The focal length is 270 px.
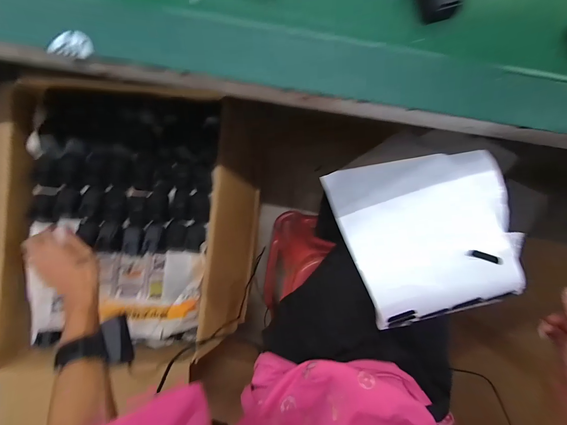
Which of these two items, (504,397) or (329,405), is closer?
(329,405)

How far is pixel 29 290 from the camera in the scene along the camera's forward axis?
0.568 metres

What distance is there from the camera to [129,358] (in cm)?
39.6

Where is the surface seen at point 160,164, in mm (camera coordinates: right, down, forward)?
(-275, -108, 607)

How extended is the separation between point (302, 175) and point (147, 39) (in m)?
0.875

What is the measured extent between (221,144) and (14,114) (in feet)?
1.249

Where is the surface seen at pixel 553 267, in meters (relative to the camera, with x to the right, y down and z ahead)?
(0.500, 0.102, 0.504)

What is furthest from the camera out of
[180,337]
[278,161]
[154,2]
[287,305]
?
[154,2]

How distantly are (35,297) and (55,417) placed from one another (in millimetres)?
359

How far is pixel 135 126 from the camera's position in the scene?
577mm

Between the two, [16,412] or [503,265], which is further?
[16,412]

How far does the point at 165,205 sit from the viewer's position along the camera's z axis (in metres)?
0.612

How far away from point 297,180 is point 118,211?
1.895 feet

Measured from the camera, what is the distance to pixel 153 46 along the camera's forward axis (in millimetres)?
1159

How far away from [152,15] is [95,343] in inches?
50.09

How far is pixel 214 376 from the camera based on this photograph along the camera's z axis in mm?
751

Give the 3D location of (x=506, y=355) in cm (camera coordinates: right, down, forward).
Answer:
(45.6, 29.2, 55.5)

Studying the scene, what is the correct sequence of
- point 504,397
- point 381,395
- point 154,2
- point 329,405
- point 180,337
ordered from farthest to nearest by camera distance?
point 154,2 → point 180,337 → point 504,397 → point 381,395 → point 329,405

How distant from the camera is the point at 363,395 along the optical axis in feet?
1.145

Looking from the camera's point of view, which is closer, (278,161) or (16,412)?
(16,412)

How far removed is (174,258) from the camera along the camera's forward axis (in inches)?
24.53

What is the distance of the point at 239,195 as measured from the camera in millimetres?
670

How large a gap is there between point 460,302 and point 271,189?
27.38 inches
